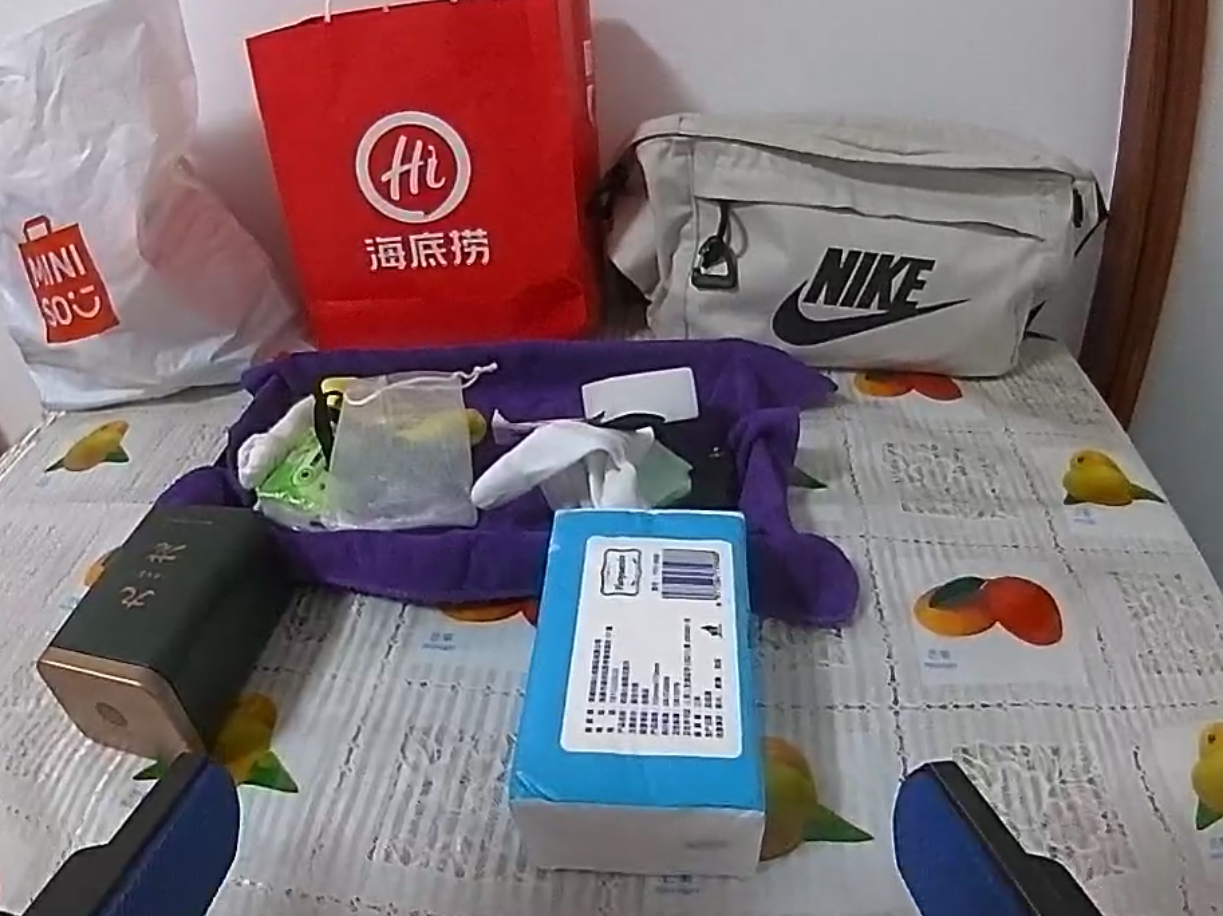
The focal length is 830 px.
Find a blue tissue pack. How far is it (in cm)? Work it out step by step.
Pixel: (646, 682)
Endpoints: (526, 677), (757, 690)
Size in the image = sqrt((757 - 526)^2 + (690 - 677)^2) = 231 px
Actual size: about 8.7 cm
Depth = focal length * actual size / size in the image = 830 * 8.7 / 231 = 31.3 cm
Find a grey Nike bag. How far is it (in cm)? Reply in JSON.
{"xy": [847, 253], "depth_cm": 52.5}
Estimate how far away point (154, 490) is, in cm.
53.1
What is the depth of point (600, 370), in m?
0.560
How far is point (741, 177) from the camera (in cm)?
52.5
